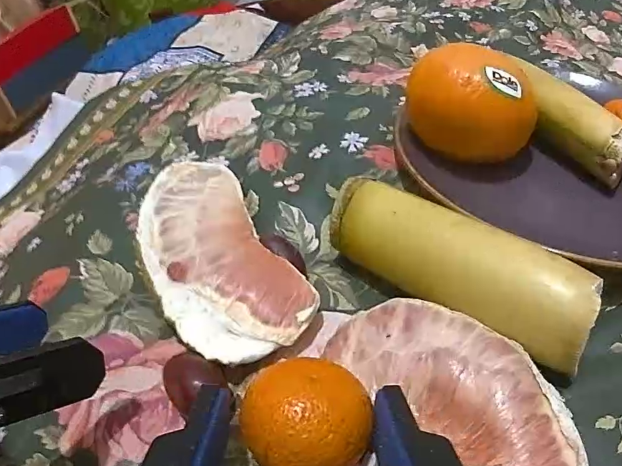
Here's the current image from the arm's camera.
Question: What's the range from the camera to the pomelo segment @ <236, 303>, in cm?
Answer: Looking through the camera, the pomelo segment @ <236, 303> is about 15.5 cm away.

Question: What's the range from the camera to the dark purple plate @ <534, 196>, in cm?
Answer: Looking through the camera, the dark purple plate @ <534, 196> is about 18.6 cm away.

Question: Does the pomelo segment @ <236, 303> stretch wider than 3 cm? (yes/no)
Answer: yes

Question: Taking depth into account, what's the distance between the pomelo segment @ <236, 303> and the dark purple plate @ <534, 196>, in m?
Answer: The direct distance between the pomelo segment @ <236, 303> and the dark purple plate @ <534, 196> works out to 0.146 m.

